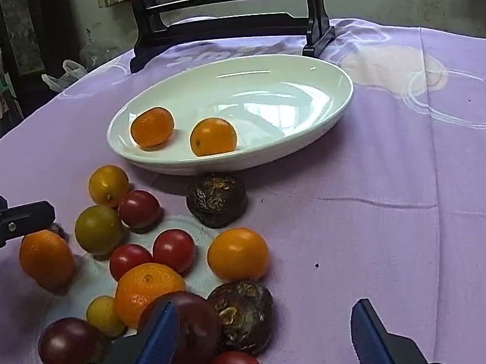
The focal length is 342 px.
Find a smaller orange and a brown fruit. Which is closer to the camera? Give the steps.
Smaller orange: at (213, 136), depth ≈ 27.9 cm
Brown fruit: at (243, 315), depth ≈ 16.8 cm
Compare the depths: 16.8 < 27.9
Closer: brown fruit
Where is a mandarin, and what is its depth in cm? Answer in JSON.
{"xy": [153, 126], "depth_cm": 30.3}
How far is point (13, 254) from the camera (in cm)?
25.5
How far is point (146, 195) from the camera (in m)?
0.249
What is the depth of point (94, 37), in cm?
136.9
